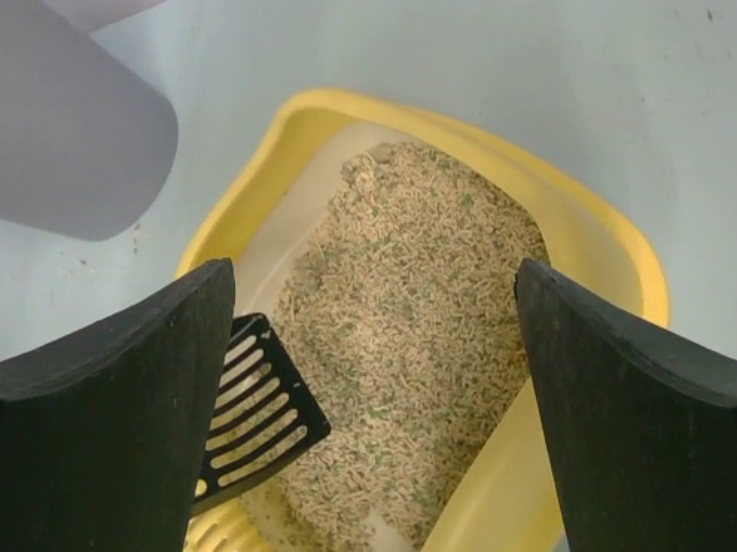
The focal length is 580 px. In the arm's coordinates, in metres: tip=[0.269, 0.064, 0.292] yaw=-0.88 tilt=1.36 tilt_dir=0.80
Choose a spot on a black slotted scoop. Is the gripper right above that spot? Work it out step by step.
Black slotted scoop: pixel (268, 415)
Spot straight below the gripper: (579, 399)
Offset right in the image ~ -0.150 m
Offset up in the image ~ -0.014 m
Image right, in the arm's axes = (cos(yaw), sin(yaw)) = (cos(-0.88), sin(-0.88)) = (0.637, -0.771)
Image up, in the arm's axes = (-sin(yaw), cos(yaw)) = (0.771, 0.637)
Move = offset right * image right + offset up * image up = -0.150 * (0.637, -0.771) + (-0.014) * (0.771, 0.637) = (-0.106, 0.107) m
Target = tip + move = (0.269, 0.064) + (-0.106, 0.107) = (0.163, 0.171) m
Length of the move = sqrt((-0.106)**2 + 0.107**2) = 0.151 m
Lined up (within 0.02 m)? 0.151 >= 0.02, so no
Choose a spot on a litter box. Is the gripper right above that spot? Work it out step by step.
Litter box: pixel (502, 515)
Spot straight below the gripper: (579, 399)
Offset right in the image ~ -0.020 m
Offset up in the image ~ -0.062 m
Image right, in the arm's axes = (cos(yaw), sin(yaw)) = (cos(-0.88), sin(-0.88)) = (0.637, -0.771)
Image up, in the arm's axes = (-sin(yaw), cos(yaw)) = (0.771, 0.637)
Move = offset right * image right + offset up * image up = -0.020 * (0.637, -0.771) + (-0.062) * (0.771, 0.637) = (-0.061, -0.024) m
Target = tip + move = (0.269, 0.064) + (-0.061, -0.024) = (0.208, 0.040) m
Length of the move = sqrt((-0.061)**2 + (-0.024)**2) = 0.066 m
Lined up (within 0.02 m)? 0.066 >= 0.02, so no
